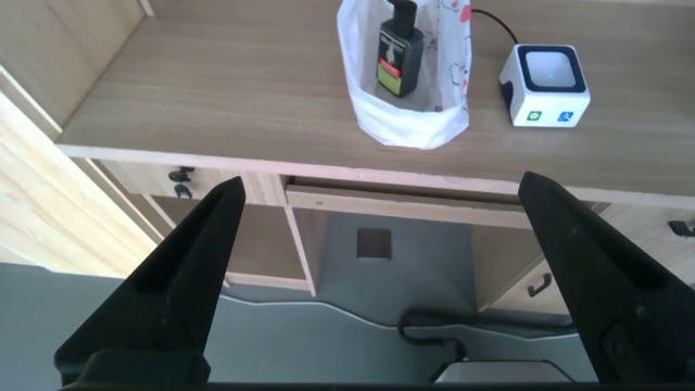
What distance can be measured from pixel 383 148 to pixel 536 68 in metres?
0.243

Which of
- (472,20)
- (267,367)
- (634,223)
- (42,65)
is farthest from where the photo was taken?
(267,367)

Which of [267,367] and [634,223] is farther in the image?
[267,367]

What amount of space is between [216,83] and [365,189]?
290 mm

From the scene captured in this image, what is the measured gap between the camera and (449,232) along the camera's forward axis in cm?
122.0

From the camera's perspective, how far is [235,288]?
1.121 m

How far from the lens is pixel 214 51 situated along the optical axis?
0.620 m

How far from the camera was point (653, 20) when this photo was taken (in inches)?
26.79

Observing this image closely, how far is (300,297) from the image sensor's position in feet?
3.624

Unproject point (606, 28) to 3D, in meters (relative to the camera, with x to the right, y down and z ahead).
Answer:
(0.484, -0.325, 0.666)

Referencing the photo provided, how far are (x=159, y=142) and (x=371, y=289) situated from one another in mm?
780

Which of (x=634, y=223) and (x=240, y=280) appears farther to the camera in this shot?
(x=240, y=280)

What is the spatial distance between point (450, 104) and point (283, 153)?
225 mm

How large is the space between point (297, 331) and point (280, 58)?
0.758 m

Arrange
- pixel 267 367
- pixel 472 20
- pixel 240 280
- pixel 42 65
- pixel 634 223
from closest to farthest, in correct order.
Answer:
pixel 42 65 → pixel 634 223 → pixel 472 20 → pixel 267 367 → pixel 240 280

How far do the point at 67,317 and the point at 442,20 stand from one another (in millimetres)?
1270

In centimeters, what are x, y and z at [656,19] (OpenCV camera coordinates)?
(58.9, -35.1, 68.3)

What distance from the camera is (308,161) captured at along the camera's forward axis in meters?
0.488

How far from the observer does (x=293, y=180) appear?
0.589 metres

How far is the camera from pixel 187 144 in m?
0.503

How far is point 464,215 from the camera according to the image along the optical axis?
1.919 feet

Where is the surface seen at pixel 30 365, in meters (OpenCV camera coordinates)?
(-0.871, 0.446, 1.015)

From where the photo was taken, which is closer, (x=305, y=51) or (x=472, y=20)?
(x=305, y=51)
